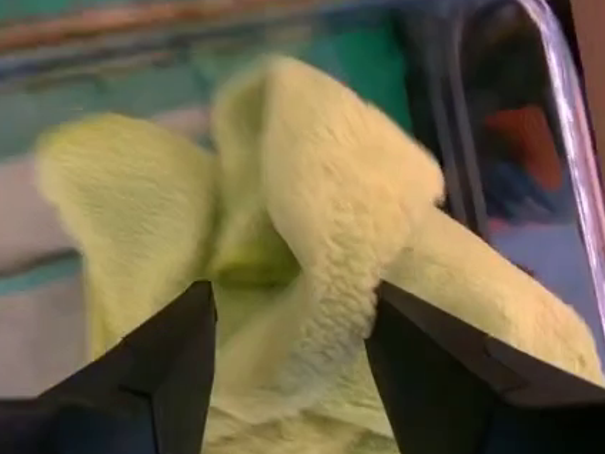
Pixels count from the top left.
nearest to cam (the surface at (525, 237)|the pale green towel @ (314, 259)): the pale green towel @ (314, 259)
extra depth of the surface at (441, 140) over the surface at (418, 381): 17.8 cm
the surface at (481, 49) camera depth: 25.9 cm
the surface at (137, 203) z distance from camera: 12.1 cm
